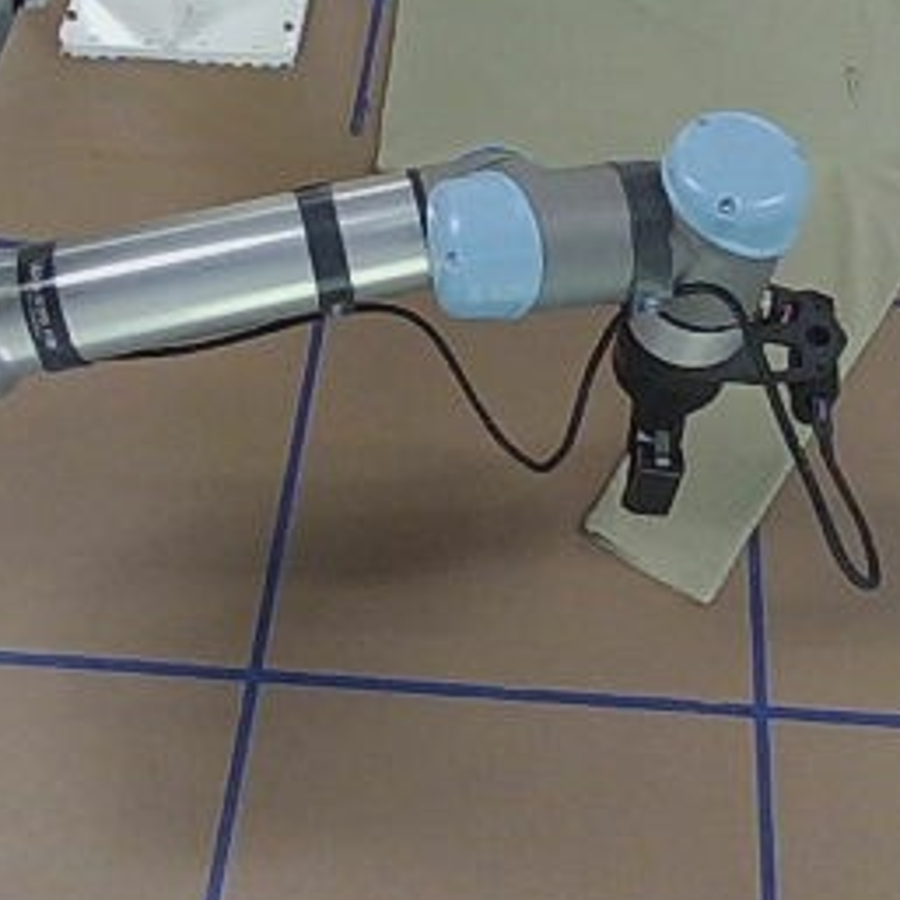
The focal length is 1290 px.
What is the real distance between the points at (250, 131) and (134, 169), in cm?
12.4
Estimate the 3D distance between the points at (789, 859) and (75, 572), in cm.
60.4
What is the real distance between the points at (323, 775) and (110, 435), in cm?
36.2
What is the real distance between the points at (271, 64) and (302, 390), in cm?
41.8
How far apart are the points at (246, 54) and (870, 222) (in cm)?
68.1
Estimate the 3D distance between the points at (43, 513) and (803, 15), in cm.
95.3
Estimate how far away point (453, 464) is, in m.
1.125
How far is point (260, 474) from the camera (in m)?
1.121
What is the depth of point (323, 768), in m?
0.979
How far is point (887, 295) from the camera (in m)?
1.228
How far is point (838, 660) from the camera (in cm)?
103.0
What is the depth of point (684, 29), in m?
1.441
